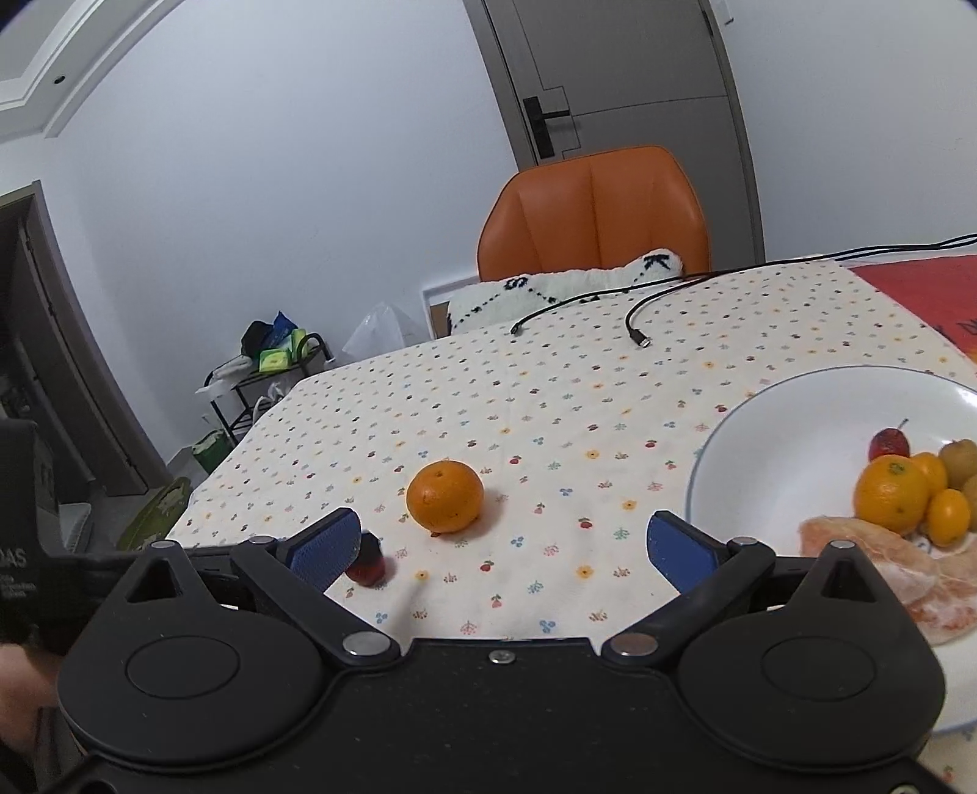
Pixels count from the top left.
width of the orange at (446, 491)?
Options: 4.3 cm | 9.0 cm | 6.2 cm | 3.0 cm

4.3 cm

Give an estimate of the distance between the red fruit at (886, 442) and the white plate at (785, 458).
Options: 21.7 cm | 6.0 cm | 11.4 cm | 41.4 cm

6.0 cm

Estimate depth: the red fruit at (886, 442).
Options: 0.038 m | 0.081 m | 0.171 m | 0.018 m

0.171 m

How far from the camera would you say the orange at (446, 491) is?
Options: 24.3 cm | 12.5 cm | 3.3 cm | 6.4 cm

24.3 cm

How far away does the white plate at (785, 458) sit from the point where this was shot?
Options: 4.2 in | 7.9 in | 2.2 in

7.9 in

